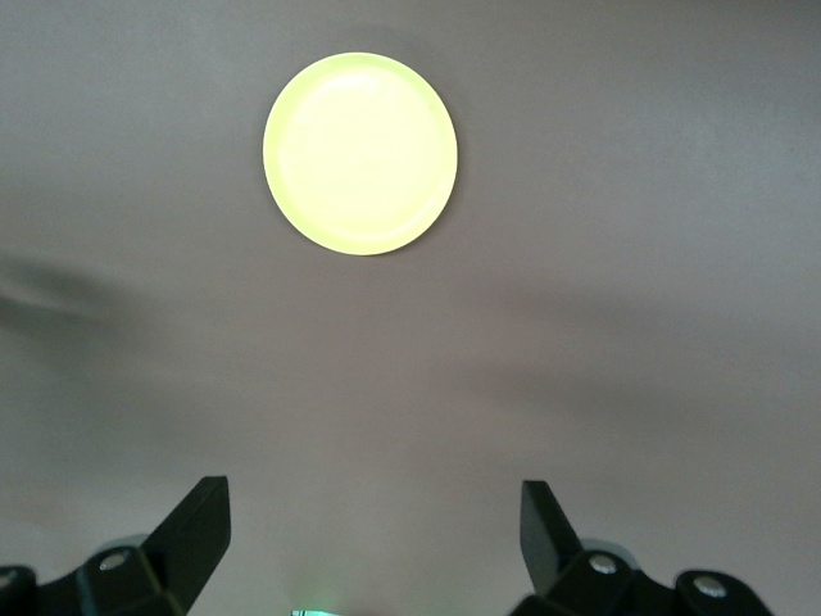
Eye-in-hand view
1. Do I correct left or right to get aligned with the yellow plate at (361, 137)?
left
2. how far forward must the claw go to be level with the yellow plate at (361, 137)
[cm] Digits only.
33.9
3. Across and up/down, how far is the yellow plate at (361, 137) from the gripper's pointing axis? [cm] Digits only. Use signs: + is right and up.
-3.7, 18.8
